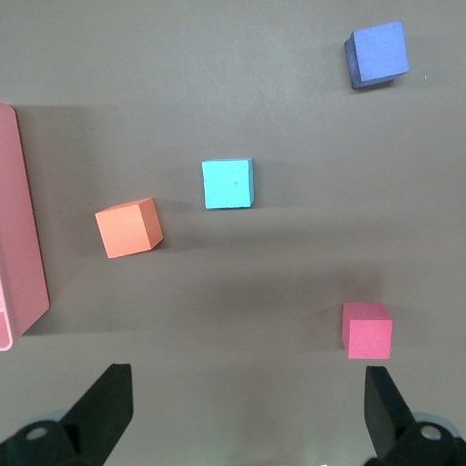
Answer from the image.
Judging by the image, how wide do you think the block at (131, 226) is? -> 3.1 inches
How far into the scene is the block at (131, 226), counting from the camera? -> Roughly 20.1 inches from the viewpoint.
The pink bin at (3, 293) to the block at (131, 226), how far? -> Looks like 6.8 inches.
